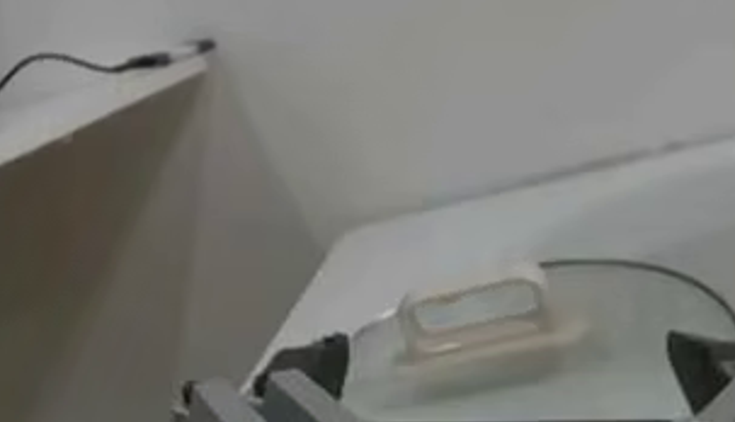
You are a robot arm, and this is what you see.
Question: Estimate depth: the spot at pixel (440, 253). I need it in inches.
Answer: ~27.2 in.

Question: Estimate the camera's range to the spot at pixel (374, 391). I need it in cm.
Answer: ~50.9 cm.

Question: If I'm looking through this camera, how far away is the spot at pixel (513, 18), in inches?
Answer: ~28.5 in.

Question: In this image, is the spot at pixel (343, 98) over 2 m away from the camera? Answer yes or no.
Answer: No.

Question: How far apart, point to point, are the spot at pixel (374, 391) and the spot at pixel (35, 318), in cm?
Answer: ~60.9 cm.

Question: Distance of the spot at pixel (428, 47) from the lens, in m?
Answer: ~0.755 m.

